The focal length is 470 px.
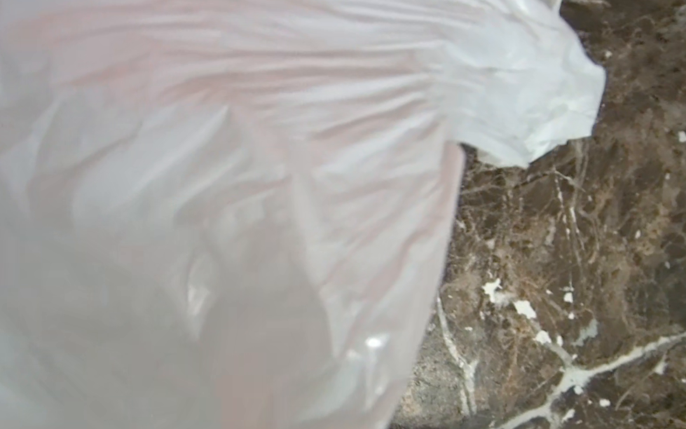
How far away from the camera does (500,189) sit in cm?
30.7

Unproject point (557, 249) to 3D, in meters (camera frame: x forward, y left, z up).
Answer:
(0.319, -0.123, -0.021)

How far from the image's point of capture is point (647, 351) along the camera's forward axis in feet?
1.113

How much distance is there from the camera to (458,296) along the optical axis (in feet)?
0.979

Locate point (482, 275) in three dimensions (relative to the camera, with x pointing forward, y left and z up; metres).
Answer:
(0.303, -0.078, -0.034)

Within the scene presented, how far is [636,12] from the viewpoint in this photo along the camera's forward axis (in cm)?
33.6

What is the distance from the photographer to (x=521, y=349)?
12.27 inches

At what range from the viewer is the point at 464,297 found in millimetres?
300

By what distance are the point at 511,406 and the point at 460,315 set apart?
0.063 metres

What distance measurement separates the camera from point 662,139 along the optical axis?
1.121 ft

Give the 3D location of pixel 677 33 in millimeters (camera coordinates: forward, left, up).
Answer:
(345, -193, 100)

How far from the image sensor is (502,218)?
30.8 cm

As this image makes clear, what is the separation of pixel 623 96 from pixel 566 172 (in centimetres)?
5.5

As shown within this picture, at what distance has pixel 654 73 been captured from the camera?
340 mm
